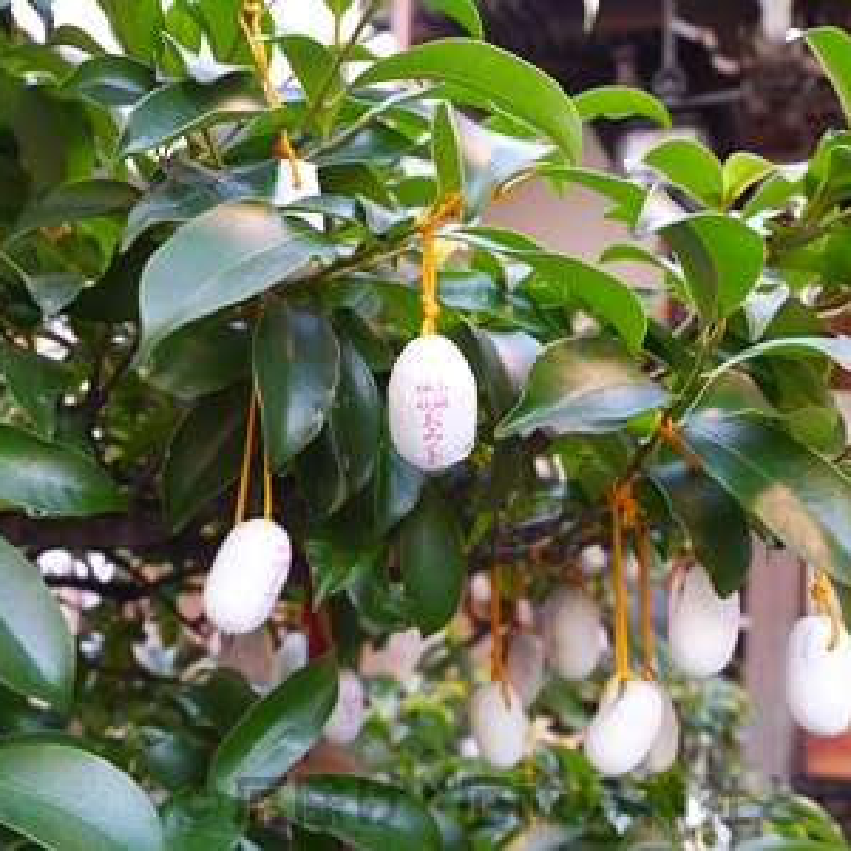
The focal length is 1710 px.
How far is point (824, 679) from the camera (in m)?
0.54
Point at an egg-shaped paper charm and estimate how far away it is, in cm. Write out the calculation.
Location: (432, 404)
Opposite edges: (429, 336), (435, 472)
Size in the image = √((435 − 429)² + (472 − 336)²) = 136 px
Real size ≈ 3.7 cm
Depth = focal length × real size / size in the image = 1710 × 3.7 / 136 = 46.5 cm
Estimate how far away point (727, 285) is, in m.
0.50
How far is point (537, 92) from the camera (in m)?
0.48
